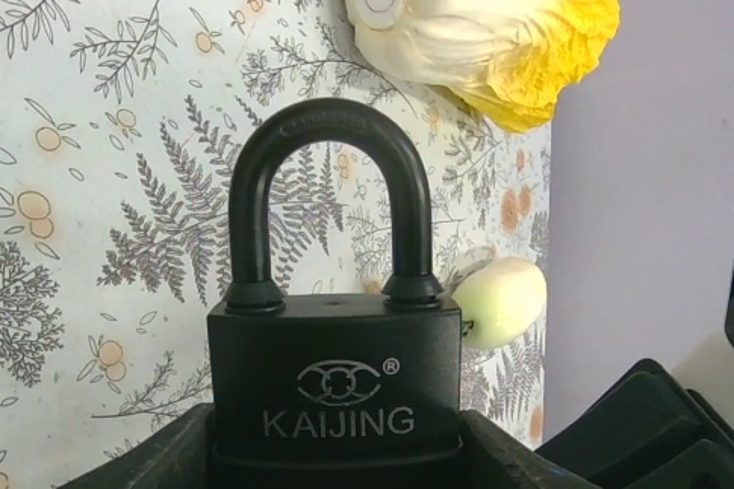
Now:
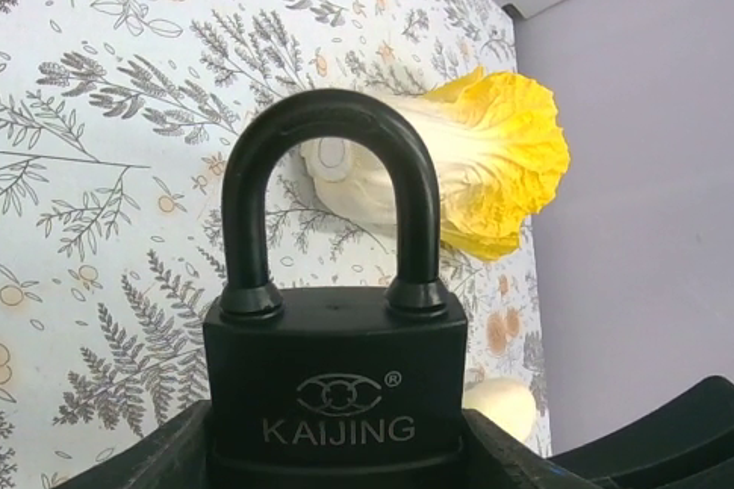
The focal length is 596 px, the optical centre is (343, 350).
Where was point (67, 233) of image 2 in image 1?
[102, 69]
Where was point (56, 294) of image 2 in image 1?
[94, 140]
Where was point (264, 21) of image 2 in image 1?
out of view
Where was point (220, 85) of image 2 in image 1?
out of view
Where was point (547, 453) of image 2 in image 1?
[540, 340]
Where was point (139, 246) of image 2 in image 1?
[177, 90]
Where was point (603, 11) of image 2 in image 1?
out of view
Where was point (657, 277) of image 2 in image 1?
[674, 162]
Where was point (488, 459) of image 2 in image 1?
on the gripper
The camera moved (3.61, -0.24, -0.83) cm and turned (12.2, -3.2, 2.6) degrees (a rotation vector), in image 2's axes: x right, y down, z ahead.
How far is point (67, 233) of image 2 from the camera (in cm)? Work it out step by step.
Same point in image 1: (102, 69)
Lens distortion: small
With the camera's turn undone = (102, 69) rotated by (-12.2, 3.2, -2.6) degrees = (146, 225)
Shift in x = 146 - 67 = 79 px
Pixels from centre = 146 - 343 = -197 px
Depth = (focal length * move right - pixels from centre * move ahead) / shift = (596 * 3.61 - (-197) * (-0.83)) / 79 = (2151.56 - 163.51) / 79 = 1988.05 / 79 = 25.2 cm
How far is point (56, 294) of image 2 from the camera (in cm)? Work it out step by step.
Same point in image 1: (94, 140)
Lens distortion: small
With the camera's turn undone = (94, 140) rotated by (-12.2, 3.2, -2.6) degrees = (137, 287)
Shift in x = 137 - 56 = 81 px
Pixels from centre = 137 - 343 = -206 px
Depth = (focal length * move right - pixels from centre * move ahead) / shift = (596 * 3.61 - (-206) * (-0.83)) / 81 = (2151.56 - 170.98) / 81 = 1980.58 / 81 = 24.5 cm
